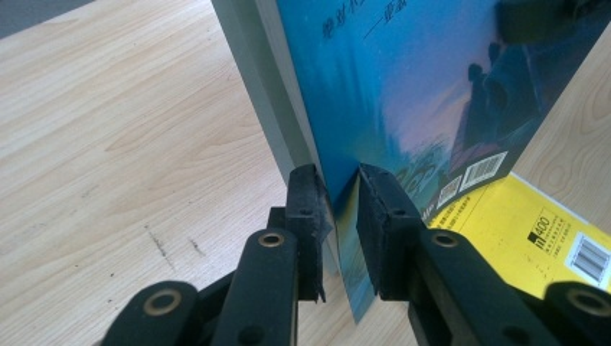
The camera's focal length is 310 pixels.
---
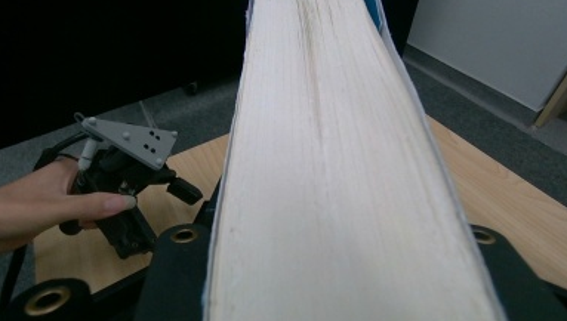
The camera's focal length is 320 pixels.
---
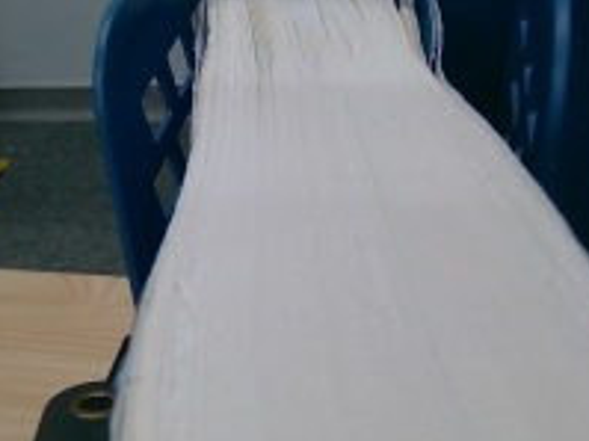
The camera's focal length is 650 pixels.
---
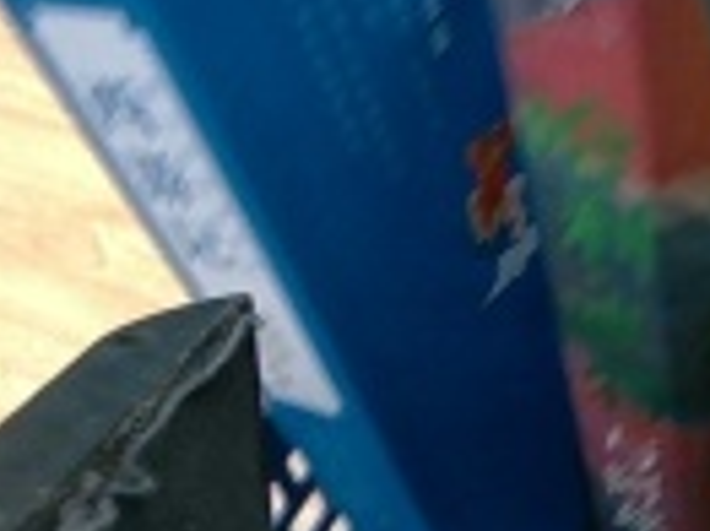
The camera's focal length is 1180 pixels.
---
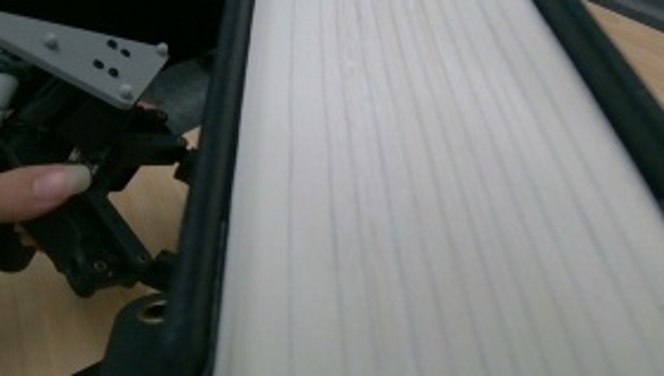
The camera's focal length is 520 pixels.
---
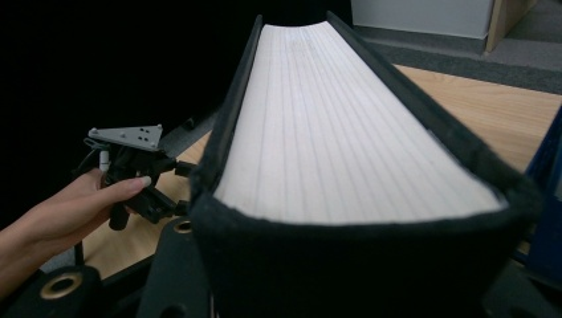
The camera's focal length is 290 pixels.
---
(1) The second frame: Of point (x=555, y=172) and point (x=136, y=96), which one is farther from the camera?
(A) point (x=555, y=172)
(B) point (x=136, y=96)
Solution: B
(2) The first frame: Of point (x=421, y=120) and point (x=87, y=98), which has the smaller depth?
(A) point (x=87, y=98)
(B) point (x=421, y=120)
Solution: B
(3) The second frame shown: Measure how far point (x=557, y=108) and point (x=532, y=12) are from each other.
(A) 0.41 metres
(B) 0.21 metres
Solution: A
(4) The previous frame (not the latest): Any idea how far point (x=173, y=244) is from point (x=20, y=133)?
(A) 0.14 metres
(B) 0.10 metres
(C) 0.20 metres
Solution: A
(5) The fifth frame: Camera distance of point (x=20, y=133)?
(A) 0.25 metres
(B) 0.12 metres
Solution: A
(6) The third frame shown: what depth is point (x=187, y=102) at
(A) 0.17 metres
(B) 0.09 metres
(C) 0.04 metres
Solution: A
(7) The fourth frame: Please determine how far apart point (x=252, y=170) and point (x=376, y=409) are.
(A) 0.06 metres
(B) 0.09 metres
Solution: A
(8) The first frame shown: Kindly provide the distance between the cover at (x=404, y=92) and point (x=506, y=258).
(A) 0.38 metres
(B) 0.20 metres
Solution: B
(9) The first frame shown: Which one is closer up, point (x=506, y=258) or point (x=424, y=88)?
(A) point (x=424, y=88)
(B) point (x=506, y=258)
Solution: A
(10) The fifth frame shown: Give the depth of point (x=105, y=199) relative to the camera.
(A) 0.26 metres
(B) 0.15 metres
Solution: A
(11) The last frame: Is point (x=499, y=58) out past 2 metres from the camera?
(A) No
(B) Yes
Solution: A
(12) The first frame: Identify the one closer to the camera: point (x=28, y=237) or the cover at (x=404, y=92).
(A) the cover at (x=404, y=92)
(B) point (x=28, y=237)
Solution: A
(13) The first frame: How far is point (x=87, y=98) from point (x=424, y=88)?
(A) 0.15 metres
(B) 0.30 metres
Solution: B
